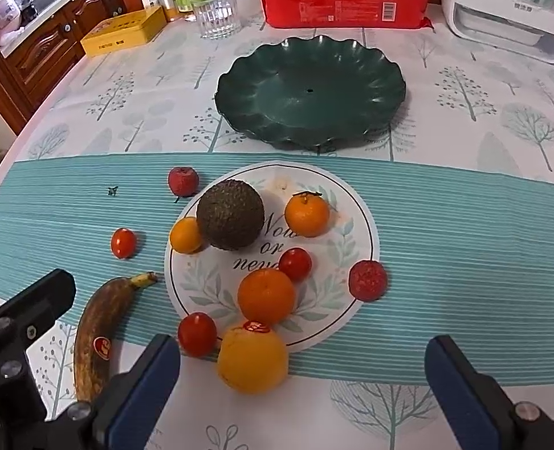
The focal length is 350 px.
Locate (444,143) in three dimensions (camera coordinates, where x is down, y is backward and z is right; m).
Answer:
(-0.097, -0.365, 0.194)

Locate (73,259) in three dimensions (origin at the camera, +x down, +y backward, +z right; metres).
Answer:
(0.037, -0.352, -0.236)

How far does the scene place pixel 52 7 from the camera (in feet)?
3.771

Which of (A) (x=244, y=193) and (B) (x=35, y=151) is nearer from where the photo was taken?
(A) (x=244, y=193)

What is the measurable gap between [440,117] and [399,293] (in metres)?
0.245

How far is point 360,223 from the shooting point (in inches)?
12.77

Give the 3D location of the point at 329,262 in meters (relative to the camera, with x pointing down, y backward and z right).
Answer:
(0.034, -0.308, 0.046)

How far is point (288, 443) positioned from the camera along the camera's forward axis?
22.9 cm

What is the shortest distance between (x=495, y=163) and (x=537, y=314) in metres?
0.181

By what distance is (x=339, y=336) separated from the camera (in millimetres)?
271

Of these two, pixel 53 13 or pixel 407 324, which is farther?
pixel 53 13

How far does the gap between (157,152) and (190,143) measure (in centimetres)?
4.5

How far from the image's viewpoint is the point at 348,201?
1.118ft

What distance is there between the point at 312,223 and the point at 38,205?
39.0cm

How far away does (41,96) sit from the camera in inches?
49.21

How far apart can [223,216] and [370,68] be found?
12.16 inches

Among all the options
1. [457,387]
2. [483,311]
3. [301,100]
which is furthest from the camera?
[301,100]

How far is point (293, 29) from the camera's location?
557 mm

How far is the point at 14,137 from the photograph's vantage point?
1.176 metres

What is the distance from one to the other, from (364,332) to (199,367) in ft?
0.466

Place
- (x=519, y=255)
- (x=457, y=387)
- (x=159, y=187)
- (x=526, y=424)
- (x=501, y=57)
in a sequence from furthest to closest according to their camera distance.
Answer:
(x=501, y=57) → (x=159, y=187) → (x=519, y=255) → (x=457, y=387) → (x=526, y=424)

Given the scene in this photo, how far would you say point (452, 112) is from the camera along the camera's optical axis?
39.3 cm

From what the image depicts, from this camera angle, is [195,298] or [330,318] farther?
[195,298]
